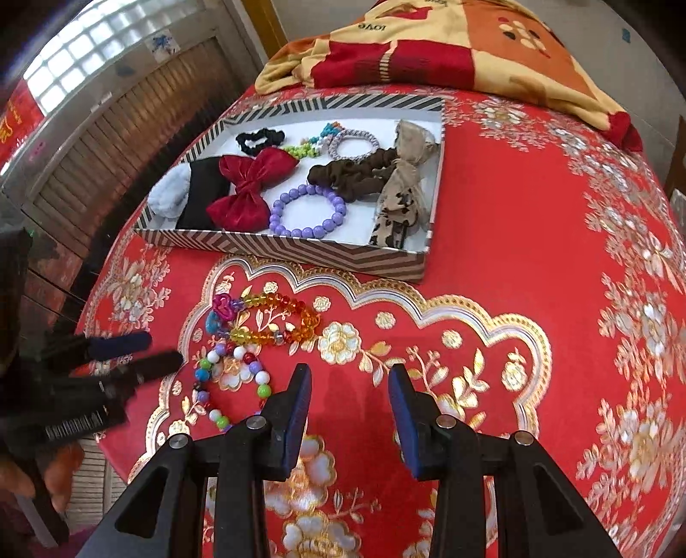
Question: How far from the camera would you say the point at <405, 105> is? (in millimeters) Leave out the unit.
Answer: 240

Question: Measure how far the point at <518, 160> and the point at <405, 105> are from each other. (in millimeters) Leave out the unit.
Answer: 142

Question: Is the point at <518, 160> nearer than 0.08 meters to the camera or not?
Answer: No

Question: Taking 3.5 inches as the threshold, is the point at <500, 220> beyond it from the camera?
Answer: Yes

